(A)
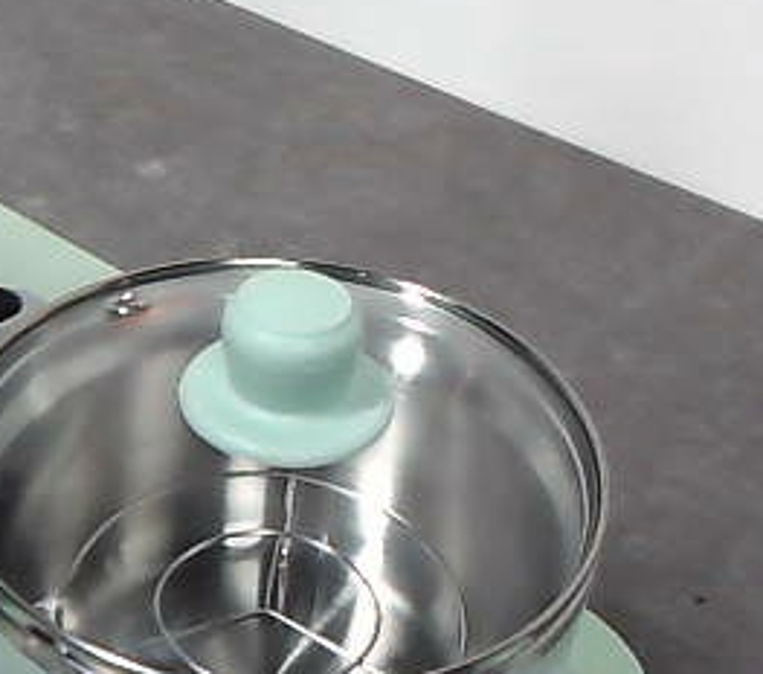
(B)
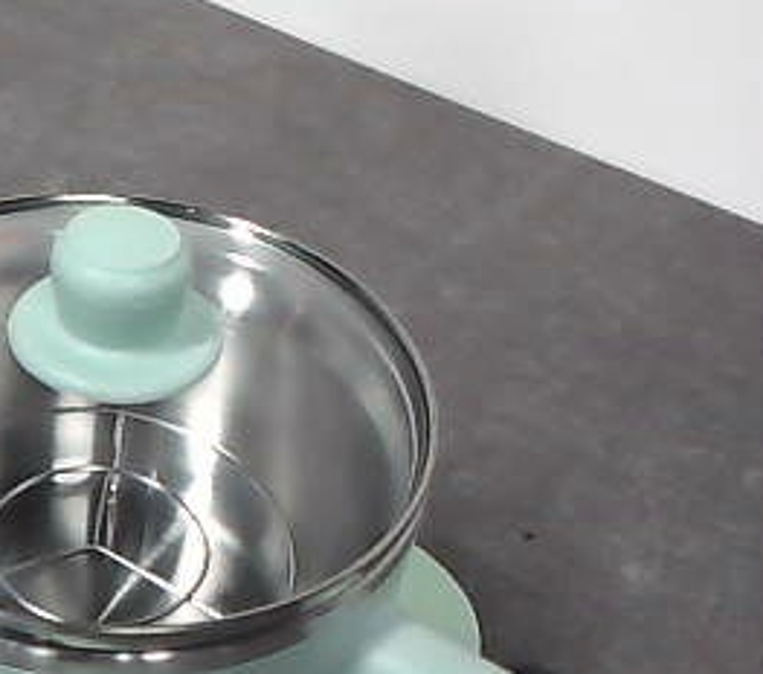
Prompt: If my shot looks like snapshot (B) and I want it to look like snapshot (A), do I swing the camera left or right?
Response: left

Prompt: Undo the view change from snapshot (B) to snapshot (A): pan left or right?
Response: right

